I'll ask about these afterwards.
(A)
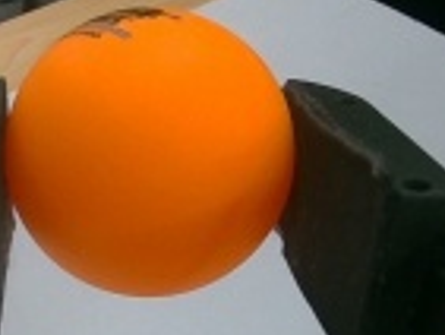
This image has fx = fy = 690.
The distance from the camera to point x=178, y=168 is 0.078m.
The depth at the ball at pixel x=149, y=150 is 0.077m.
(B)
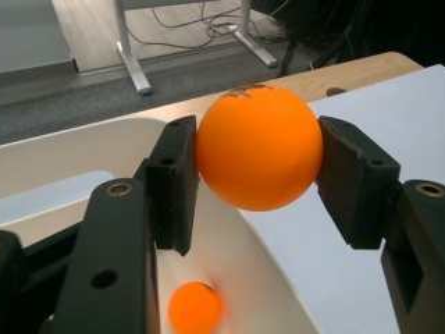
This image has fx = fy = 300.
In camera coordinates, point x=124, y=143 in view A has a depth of 0.076m.
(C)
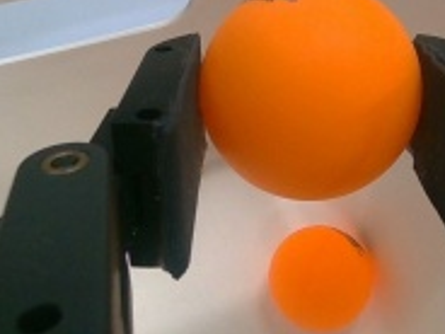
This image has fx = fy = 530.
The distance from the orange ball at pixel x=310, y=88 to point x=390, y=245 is 0.139m.
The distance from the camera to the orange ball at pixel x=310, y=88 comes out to 0.075m.
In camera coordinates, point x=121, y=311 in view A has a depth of 0.342m.
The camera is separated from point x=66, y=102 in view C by 0.193m.
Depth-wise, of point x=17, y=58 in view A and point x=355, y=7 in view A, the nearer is point x=17, y=58 in view A.
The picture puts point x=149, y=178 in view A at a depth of 0.077m.
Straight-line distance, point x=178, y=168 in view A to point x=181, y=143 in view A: 0.003m.
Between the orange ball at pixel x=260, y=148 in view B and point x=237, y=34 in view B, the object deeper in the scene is point x=237, y=34 in view B.
